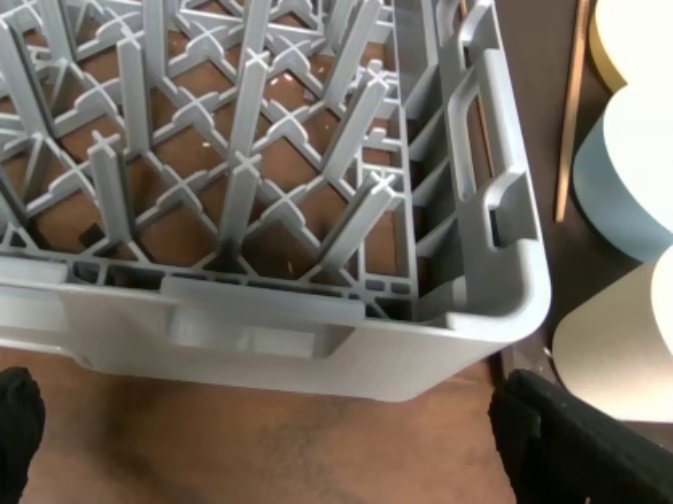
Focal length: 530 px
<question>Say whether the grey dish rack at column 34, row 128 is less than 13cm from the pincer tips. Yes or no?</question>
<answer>no</answer>
